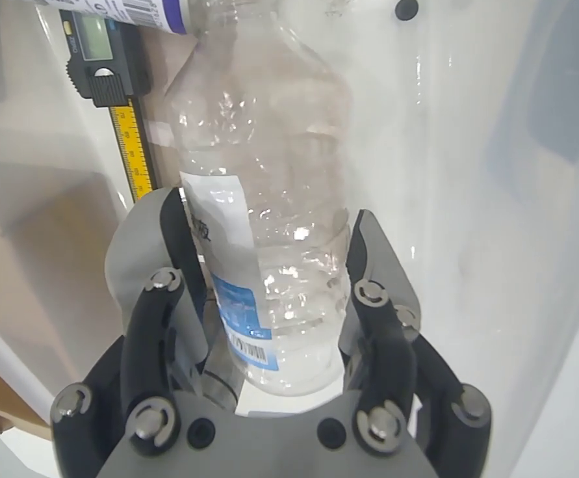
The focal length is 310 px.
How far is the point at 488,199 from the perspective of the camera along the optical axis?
0.496 ft

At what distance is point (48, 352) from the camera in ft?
0.477

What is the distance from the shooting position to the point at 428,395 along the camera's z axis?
79 millimetres

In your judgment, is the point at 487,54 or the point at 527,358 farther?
the point at 527,358

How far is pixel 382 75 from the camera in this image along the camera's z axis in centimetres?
12.8

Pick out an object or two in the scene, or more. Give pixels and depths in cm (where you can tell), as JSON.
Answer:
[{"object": "bottle", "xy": [258, 168]}, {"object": "bin", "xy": [475, 181], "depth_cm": 14.7}]

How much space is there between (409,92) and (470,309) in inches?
5.16

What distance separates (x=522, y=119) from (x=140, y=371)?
6.53 inches

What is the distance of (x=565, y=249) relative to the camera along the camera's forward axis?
0.523 ft

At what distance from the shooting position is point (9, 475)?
2.642 metres

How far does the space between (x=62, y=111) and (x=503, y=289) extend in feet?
0.849

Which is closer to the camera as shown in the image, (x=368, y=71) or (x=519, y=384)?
(x=368, y=71)

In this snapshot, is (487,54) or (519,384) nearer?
(487,54)

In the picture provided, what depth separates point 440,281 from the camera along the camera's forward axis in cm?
18.1

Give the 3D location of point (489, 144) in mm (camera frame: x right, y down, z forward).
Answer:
(88, -41, 137)

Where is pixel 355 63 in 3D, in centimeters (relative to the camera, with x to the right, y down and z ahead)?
(2.8, -7.4, 12.6)

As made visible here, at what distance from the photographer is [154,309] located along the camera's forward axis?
0.083m

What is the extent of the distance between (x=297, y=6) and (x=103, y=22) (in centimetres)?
7.9
